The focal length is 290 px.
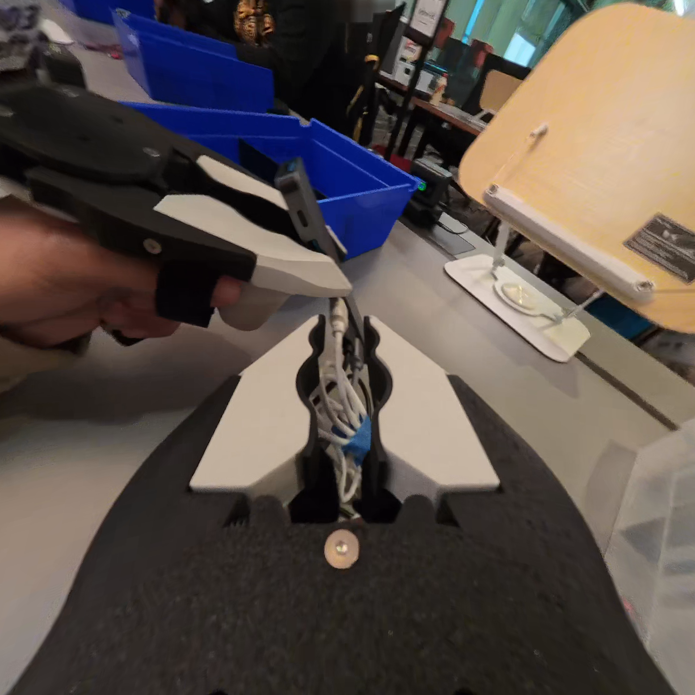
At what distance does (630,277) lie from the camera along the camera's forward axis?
29.0 cm

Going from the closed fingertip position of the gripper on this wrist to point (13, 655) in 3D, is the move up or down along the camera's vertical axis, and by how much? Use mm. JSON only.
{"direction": "down", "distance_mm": 146}

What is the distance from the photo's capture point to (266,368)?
9.7 cm

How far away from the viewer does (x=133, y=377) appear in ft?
0.709

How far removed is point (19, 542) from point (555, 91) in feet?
2.009

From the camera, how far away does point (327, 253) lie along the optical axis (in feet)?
0.506

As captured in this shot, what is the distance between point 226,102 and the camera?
70.7 cm

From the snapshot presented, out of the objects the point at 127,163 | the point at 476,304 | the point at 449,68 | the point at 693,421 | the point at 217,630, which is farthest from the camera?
the point at 449,68

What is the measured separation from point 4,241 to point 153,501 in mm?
131

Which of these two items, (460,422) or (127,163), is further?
(127,163)

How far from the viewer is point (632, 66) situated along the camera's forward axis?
0.315m

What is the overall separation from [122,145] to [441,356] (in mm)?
307

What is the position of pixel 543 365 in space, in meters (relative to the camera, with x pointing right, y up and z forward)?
(0.258, -0.023, 0.382)

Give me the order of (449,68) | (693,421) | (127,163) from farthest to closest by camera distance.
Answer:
(449,68)
(693,421)
(127,163)

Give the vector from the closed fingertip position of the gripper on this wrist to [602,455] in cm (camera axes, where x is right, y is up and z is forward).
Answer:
(26.9, -12.8, 15.4)

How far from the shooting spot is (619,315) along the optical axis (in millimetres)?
1771

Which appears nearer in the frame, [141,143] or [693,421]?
[141,143]

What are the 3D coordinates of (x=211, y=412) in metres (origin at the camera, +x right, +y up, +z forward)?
(-0.038, -0.018, 0.081)

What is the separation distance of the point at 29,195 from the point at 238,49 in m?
1.097

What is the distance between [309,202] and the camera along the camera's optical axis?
0.445 ft

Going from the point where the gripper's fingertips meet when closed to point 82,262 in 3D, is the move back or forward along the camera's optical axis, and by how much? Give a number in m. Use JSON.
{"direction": "back", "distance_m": 0.036}

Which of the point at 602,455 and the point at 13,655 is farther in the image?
the point at 602,455

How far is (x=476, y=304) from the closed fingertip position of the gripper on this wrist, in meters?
0.345

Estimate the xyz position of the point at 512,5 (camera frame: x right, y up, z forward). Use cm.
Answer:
(255.3, 528.7, 450.4)

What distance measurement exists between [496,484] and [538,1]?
7.386 metres

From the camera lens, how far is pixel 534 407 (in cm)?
32.3

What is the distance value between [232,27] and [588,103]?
1263mm
